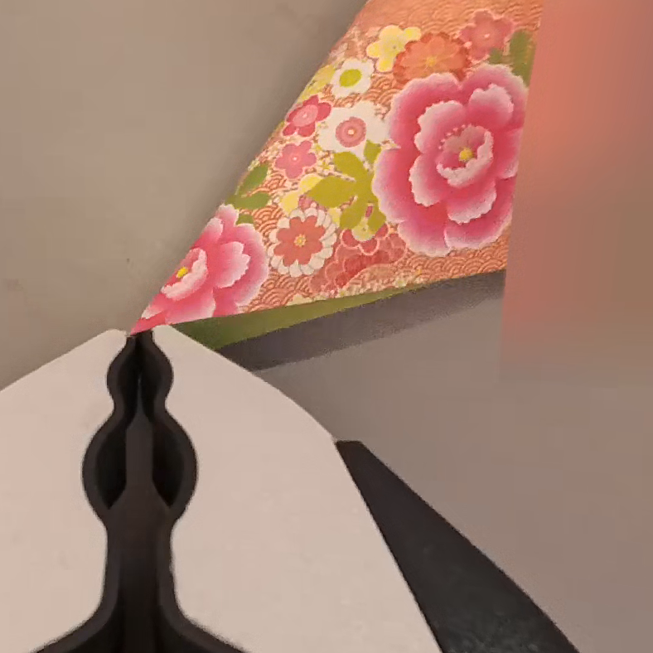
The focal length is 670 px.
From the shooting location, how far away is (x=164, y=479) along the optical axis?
100 mm

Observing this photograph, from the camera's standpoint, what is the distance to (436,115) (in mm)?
141

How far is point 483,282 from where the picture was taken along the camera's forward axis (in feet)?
0.52

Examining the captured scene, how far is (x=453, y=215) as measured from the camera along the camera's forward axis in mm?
144

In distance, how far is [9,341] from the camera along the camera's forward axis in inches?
5.46

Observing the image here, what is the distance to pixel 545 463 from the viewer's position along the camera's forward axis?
5.91 inches

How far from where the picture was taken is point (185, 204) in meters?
0.15

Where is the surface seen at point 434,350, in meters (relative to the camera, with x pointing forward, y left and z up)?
(0.153, -0.021, -0.006)

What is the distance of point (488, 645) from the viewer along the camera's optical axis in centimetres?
7.2

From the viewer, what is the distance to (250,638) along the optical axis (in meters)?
0.07

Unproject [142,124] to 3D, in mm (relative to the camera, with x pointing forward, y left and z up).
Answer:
(158, 45, 48)
